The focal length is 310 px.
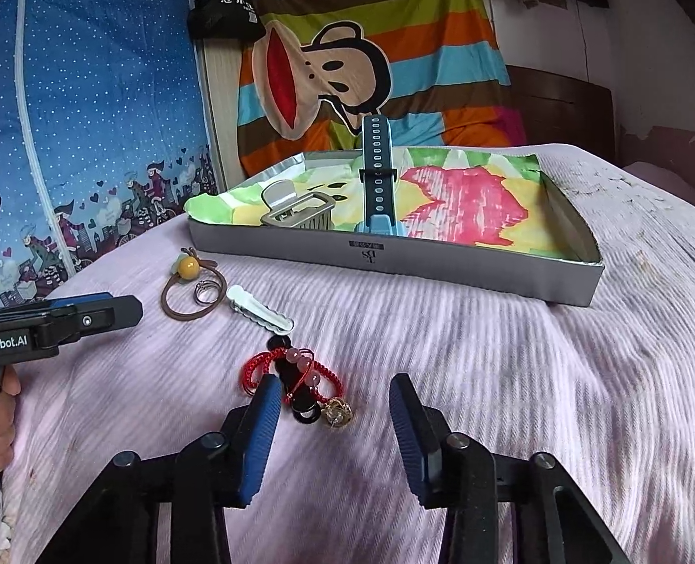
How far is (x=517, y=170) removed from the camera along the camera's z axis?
12.77 inches

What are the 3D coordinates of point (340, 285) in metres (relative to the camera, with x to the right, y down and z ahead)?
(-0.004, 0.002, 0.198)

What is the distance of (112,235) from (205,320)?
816 millimetres

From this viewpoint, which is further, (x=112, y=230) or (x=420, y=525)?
(x=112, y=230)

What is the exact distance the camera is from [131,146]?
2.377 feet

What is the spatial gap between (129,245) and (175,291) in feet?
0.385

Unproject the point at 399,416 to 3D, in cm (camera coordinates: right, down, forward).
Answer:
(1.8, 4.5, 9.5)

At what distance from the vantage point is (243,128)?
50.30 inches

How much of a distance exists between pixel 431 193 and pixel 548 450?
296mm

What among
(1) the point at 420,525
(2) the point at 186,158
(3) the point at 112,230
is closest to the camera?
(1) the point at 420,525

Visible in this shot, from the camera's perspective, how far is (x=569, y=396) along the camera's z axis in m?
0.103

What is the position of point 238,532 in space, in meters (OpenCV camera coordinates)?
(-0.040, 0.093, 0.081)

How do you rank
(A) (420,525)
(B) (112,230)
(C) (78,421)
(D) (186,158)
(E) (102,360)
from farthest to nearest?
(D) (186,158) > (B) (112,230) > (E) (102,360) > (C) (78,421) > (A) (420,525)

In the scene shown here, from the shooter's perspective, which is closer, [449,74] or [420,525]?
[420,525]

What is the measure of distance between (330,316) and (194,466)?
0.124 meters

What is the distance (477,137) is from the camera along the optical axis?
3.531ft

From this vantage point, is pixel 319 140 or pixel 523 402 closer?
pixel 523 402

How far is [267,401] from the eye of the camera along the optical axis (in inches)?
3.78

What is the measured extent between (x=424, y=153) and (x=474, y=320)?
293 millimetres

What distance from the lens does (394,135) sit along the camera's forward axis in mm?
1161

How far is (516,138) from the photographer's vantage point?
1.127 m

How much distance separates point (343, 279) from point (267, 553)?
0.164 m

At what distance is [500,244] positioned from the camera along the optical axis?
0.231 meters
